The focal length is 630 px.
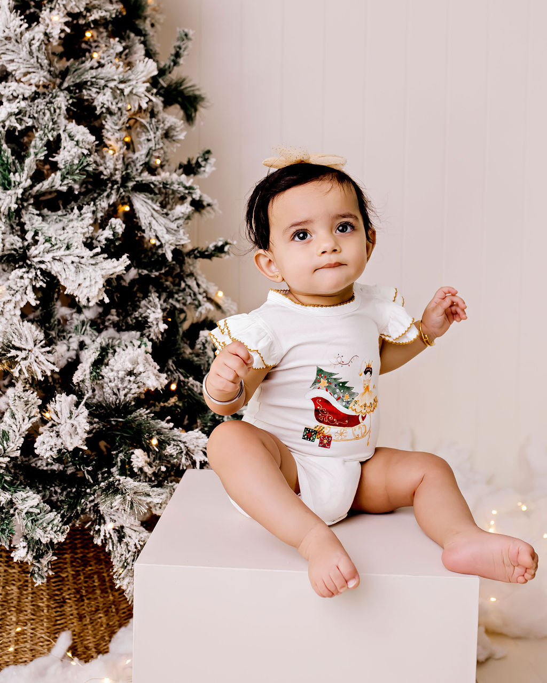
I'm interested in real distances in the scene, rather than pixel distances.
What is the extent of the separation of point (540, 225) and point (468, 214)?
0.71 ft

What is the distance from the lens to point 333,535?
809mm

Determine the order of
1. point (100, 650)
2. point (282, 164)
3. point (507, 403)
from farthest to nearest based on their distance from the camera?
point (507, 403) → point (100, 650) → point (282, 164)

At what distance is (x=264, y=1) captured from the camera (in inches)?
68.4

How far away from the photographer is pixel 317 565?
0.76 meters

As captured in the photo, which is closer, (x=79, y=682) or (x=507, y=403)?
(x=79, y=682)

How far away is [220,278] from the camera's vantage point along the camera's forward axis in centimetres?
183

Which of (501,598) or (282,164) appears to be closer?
(282,164)

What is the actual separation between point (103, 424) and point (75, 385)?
11 centimetres

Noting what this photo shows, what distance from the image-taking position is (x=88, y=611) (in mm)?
1271

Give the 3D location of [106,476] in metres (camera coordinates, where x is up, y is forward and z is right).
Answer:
(-0.26, 1.20, -0.32)

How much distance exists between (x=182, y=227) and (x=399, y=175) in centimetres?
77

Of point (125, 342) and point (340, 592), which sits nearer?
point (340, 592)

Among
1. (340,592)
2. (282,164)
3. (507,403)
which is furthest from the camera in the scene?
(507,403)

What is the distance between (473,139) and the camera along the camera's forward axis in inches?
70.9

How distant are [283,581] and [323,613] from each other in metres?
0.07

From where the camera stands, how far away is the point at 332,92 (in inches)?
69.9

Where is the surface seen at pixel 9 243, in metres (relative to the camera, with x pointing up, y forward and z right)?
(0.18, 1.15, -0.48)

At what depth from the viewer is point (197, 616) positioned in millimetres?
794

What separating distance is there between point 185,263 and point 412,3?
101cm

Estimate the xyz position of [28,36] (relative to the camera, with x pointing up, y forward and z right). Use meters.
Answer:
(0.58, 1.19, -0.46)

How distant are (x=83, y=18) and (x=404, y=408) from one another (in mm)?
1323

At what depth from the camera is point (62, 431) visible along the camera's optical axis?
1144 mm
